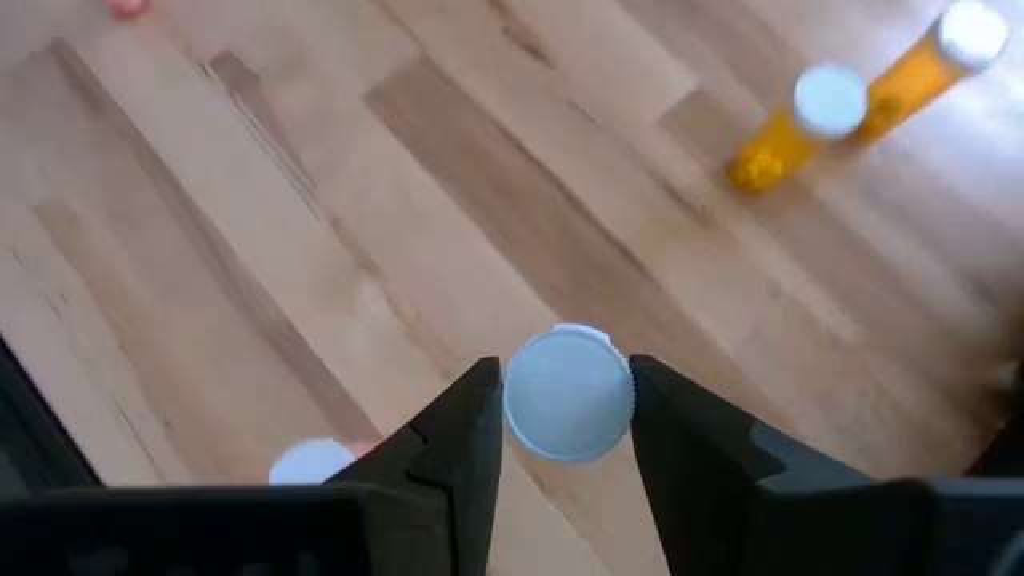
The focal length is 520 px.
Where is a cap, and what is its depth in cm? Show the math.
Location: (570, 394)
Edges: (569, 324), (569, 461)
Apparent span = 461 - 324 = 137 px
Physical span ~ 2.6 cm
Depth = focal length * physical span / apparent span = 520 * 2.6 / 137 = 9.9 cm
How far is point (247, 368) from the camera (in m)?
0.22
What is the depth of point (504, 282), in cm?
23.1
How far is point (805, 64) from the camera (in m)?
0.26
